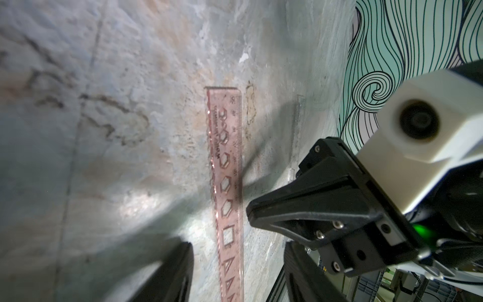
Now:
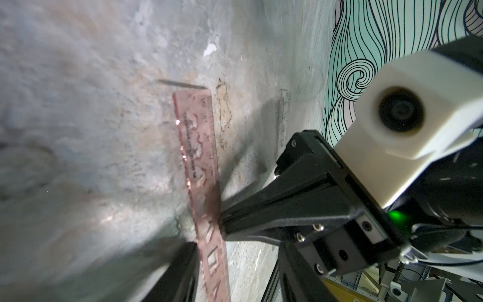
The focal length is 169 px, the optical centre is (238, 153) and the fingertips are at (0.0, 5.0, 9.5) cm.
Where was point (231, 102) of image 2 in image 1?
[256, 101]
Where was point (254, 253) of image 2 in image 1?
[266, 243]
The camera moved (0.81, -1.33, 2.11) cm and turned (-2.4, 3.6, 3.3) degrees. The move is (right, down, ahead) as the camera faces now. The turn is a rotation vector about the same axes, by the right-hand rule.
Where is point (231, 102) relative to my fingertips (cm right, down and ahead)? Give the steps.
In image 1: (256, 101)
Lens distortion: small
With the camera's turn undone = (256, 101) rotated by (2.4, -3.6, -3.3) degrees = (242, 93)
Disparity in x = 242 - 231 = 11 px
Pixels from centre = 242 - 238 = 4 px
Depth = (focal length * move right - pixels from centre * move ahead) / disparity = (169 * 0.81 - 4 * 2.11) / 11 = (136.89 - 8.44) / 11 = 128.45 / 11 = 11.7 cm
Right of the camera ≈ -0.5 cm
Down from the camera ≈ -3.3 cm
From the fingertips = (right, down, depth) - fingertips = (-0.5, -3.3, 11.7) - (0.0, 5.0, 9.5) = (-0.5, -8.3, 2.2) cm
Would the fingertips close on that exact spot? no
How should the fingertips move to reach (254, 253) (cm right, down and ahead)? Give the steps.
In image 1: (266, 243)
Lens distortion: small
With the camera's turn undone = (266, 243) rotated by (2.4, -3.6, -3.3) degrees = (259, 232)
Disparity in y = 232 - 253 = -21 px
Pixels from centre = 232 - 153 = 79 px
Depth = (focal length * move down - pixels from centre * move ahead) / disparity = (169 * (-1.33) - 79 * 2.11) / (-21) = (-224.77 - 166.69) / (-21) = -391.46 / (-21) = 18.6 cm
Right of the camera ≈ 1.9 cm
Down from the camera ≈ 10.2 cm
From the fingertips = (right, down, depth) - fingertips = (1.9, 10.2, 18.6) - (0.0, 5.0, 9.5) = (1.9, 5.2, 9.1) cm
Would the fingertips close on that exact spot? no
